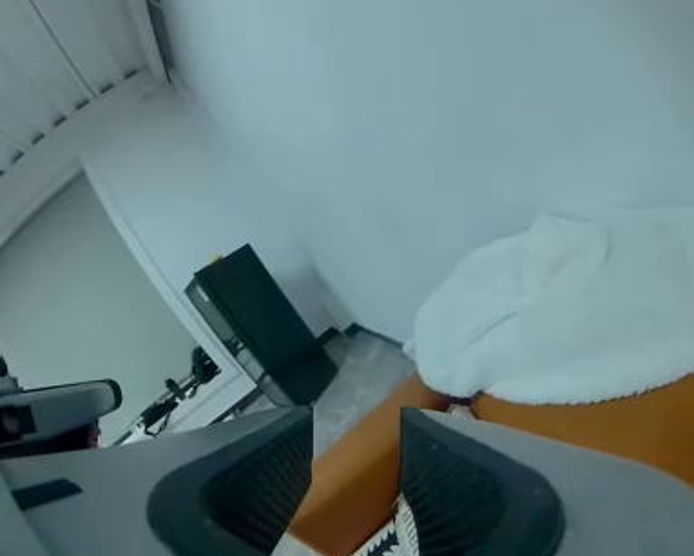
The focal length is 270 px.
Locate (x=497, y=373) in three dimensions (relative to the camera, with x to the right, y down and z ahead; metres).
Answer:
(0.200, 0.128, 0.327)

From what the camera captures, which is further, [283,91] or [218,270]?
[218,270]

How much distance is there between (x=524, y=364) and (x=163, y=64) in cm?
285.8

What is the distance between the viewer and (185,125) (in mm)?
1929

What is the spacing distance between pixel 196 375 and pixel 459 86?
2.43 metres

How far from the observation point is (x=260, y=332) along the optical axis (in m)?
1.52

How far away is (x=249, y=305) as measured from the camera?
1.51 meters

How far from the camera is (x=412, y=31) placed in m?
0.37

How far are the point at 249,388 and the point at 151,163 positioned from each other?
2.00 meters

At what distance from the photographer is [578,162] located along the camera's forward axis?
0.30 meters

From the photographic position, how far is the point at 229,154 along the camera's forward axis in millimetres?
2020

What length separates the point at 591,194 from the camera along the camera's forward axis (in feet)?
0.97

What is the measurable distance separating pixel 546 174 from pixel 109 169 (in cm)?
270.5

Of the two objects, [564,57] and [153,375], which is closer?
[564,57]

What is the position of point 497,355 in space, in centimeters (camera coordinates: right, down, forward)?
(19.7, 10.3, 32.7)

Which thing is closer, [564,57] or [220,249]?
[564,57]

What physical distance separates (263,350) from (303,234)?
779mm

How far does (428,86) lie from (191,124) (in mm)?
2300

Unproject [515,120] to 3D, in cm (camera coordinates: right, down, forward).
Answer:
(25.7, -24.1, 34.5)

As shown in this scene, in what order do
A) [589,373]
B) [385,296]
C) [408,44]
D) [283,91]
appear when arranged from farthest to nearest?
[385,296] > [283,91] > [408,44] > [589,373]

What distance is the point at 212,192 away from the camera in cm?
202.4

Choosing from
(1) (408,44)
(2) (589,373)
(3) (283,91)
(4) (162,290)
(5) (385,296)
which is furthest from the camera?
(4) (162,290)

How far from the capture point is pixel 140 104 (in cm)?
177.3
